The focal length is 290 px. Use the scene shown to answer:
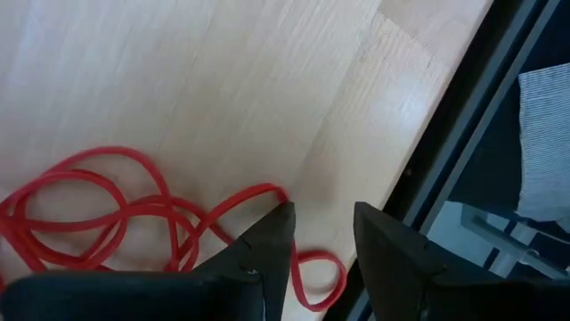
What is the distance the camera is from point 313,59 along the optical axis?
0.092m

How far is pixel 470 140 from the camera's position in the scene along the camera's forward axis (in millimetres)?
122

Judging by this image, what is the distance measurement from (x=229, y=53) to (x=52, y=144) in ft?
0.179

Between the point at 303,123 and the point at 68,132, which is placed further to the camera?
the point at 303,123

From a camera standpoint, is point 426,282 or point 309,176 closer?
point 426,282

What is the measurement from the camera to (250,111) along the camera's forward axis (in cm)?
9.1

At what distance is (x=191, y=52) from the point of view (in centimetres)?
8.0

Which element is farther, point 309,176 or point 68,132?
point 309,176

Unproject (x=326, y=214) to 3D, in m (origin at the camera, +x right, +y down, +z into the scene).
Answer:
(0.015, 0.020, 0.115)

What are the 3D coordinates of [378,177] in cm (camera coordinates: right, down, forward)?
(3.6, 0.6, 11.6)

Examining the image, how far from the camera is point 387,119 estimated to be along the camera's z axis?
0.108 meters

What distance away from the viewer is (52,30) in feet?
0.228

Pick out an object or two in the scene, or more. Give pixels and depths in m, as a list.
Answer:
- black frame rail [463, 117]: 0.117 m

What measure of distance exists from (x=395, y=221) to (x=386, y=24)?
64 millimetres

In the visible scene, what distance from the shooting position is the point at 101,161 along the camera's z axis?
83 mm

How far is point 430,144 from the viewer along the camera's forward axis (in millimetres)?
119

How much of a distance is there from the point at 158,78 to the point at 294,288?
0.314 feet

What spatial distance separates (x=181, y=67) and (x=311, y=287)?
10.2 cm
